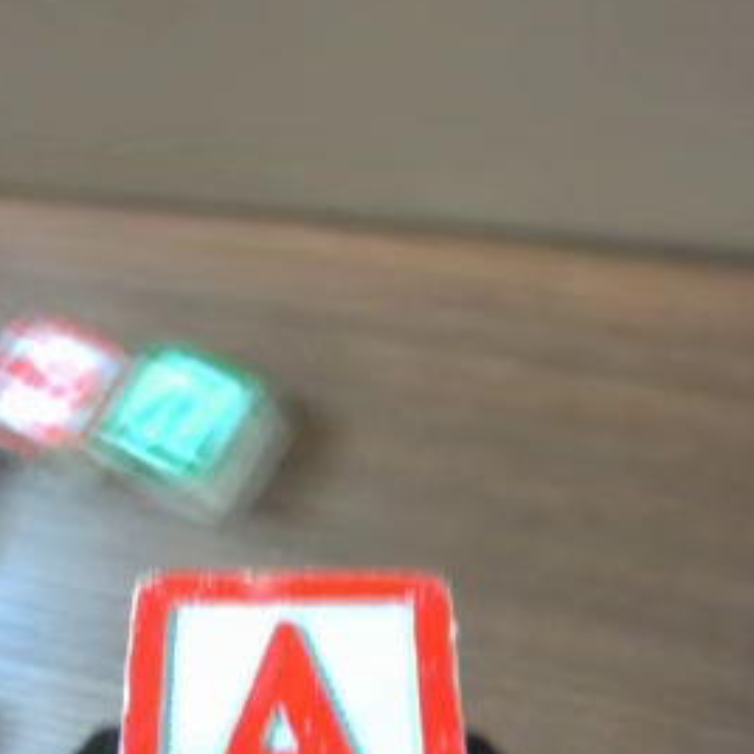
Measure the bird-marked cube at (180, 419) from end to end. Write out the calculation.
True size ≈ 4.7 cm
Edges: (125, 386), (269, 474)
Size in the image = √((269 − 125)² + (474 − 386)²) = 169 px
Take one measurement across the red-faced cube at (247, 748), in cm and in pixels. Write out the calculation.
True size ≈ 3.0 cm
Edges: (122, 748), (462, 748)
Size in the image = 462 − 122 = 340 px
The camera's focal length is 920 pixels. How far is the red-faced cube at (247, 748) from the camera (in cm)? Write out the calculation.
Depth = focal length × true size / size in the image = 920 × 3.0 / 340 = 8.1 cm
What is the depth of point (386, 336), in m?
0.257
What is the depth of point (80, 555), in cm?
25.0
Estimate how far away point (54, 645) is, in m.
0.243
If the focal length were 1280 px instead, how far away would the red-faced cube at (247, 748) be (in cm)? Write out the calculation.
Depth = focal length × true size / size in the image = 1280 × 3.0 / 340 = 11.3 cm
